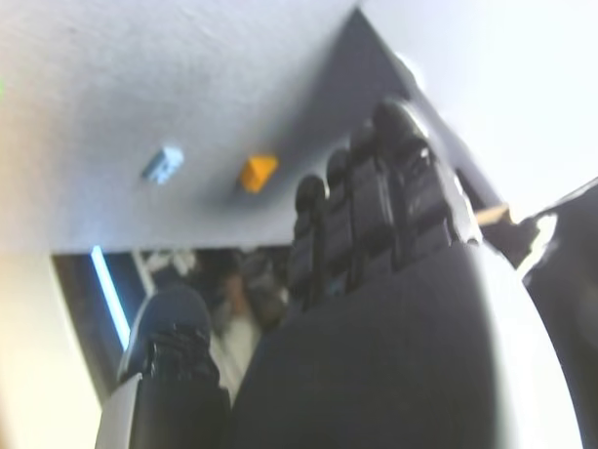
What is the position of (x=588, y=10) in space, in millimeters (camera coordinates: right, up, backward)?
(151, 112, -157)

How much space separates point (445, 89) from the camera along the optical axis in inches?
7.53

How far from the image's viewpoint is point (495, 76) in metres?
0.178

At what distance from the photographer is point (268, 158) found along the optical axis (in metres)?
0.349

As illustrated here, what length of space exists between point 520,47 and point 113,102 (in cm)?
24.4

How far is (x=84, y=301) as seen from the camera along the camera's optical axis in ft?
1.785

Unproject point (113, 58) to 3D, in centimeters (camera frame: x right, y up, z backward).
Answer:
(-10.3, 9.3, -18.9)

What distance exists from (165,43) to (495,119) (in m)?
0.193

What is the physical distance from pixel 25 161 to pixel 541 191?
12.49 inches

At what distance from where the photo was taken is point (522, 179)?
0.169 metres

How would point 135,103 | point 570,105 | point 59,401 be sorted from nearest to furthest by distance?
point 570,105 → point 135,103 → point 59,401

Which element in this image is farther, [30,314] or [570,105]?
[30,314]

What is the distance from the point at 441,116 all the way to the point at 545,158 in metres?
0.061

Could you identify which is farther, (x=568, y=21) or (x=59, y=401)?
(x=59, y=401)

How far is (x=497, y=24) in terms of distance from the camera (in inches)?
7.05

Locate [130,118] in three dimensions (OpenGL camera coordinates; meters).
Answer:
(-0.115, 0.072, -0.230)

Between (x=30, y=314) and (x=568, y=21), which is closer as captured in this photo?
(x=568, y=21)

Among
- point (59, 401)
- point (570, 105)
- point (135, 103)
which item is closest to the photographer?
point (570, 105)

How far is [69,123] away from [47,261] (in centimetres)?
43.6

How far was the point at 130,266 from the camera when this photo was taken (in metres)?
0.643

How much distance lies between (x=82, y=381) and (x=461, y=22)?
0.622m

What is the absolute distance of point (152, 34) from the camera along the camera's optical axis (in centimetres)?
18.7

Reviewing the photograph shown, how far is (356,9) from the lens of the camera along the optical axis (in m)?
0.230
